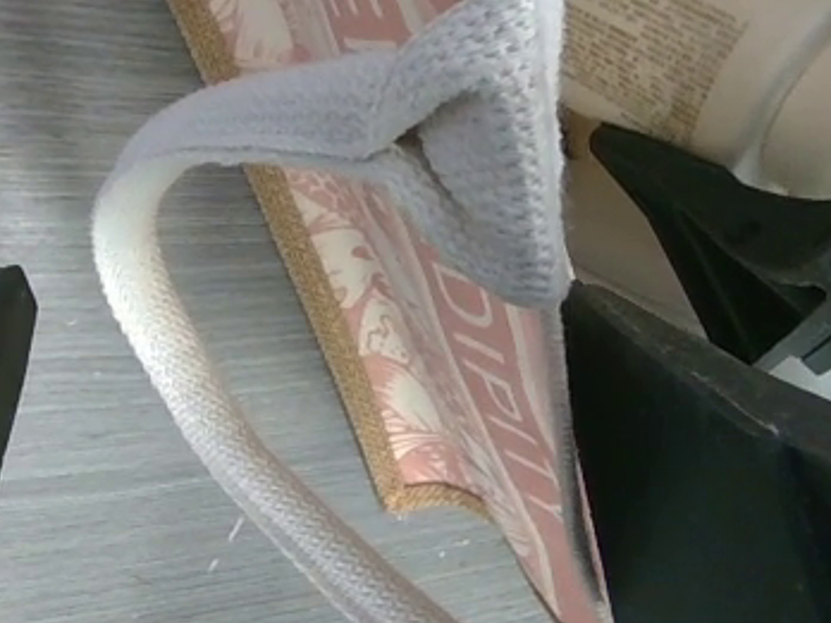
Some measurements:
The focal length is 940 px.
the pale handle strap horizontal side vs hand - Right
